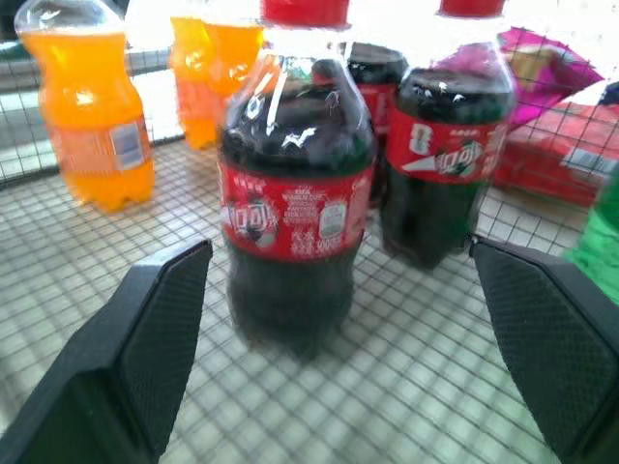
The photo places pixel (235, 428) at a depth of sixteen centimetres.
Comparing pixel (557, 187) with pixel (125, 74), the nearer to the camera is pixel (125, 74).
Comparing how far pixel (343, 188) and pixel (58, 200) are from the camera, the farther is pixel (58, 200).
